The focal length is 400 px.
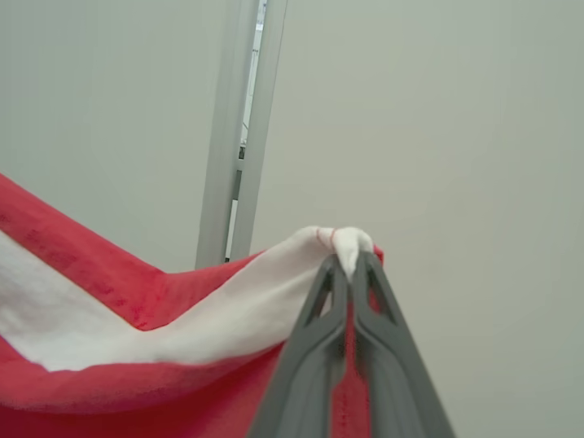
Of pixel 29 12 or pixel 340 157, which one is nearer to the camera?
pixel 340 157

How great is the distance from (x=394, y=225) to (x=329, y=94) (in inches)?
7.49

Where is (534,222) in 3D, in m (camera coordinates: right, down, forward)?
(0.287, 0.004, 0.446)

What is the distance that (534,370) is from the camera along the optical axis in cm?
44.9

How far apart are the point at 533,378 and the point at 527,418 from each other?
0.053 meters

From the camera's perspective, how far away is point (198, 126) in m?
0.588

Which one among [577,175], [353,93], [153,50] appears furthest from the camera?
[153,50]

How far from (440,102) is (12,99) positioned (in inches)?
26.55

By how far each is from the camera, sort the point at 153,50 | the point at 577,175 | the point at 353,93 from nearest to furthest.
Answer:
1. the point at 577,175
2. the point at 353,93
3. the point at 153,50

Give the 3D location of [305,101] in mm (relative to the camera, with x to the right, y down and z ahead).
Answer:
(19, -155, 538)

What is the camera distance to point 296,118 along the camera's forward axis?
0.543m

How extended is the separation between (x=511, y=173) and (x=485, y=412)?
0.980 ft

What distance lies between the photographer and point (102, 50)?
0.635 metres

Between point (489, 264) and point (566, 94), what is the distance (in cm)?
21.4

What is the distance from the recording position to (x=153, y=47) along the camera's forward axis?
1.988 feet

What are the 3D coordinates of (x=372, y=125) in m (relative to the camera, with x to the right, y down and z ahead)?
(0.104, -0.119, 0.509)

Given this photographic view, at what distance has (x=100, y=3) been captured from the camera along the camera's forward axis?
0.631 meters

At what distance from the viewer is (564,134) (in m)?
0.433

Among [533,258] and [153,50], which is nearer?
[533,258]

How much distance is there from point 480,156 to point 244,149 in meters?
0.310

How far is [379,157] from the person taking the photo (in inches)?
19.98

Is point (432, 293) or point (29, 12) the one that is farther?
point (29, 12)

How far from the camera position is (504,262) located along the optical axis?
0.458m
